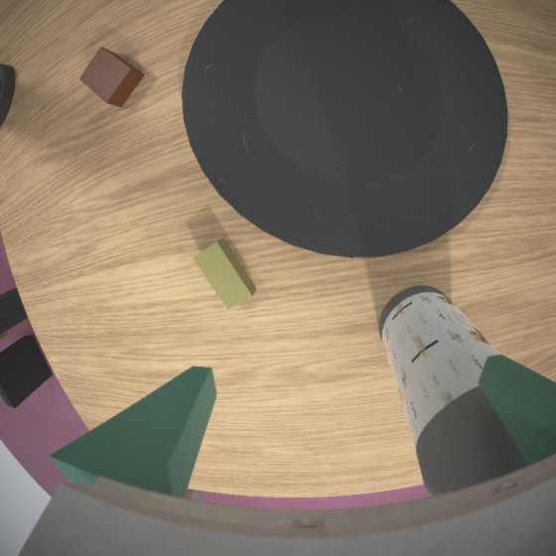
<question>Between the spot at (138, 314) and the bottle seen at (445, 391), which is further from where the shot was taken?</question>
<answer>Farther: the spot at (138, 314)</answer>
<question>How far is the plate seen at (346, 119) from where the picture was taken (centimetres)?</question>
<answer>Around 17 cm.</answer>
<question>Looking at this photo, what's the depth of the block seen at (225, 274) (centimetres)?</question>
<answer>20 cm, roughly.</answer>
<question>How much more depth does the spot at (26, 261) have than the spot at (544, 177) (centimetres)?</question>
<answer>My estimate is 10 cm.</answer>
<question>How far off is the block seen at (225, 274) from the bottle seen at (445, 391) (centimetres)?</question>
<answer>About 16 cm apart.</answer>
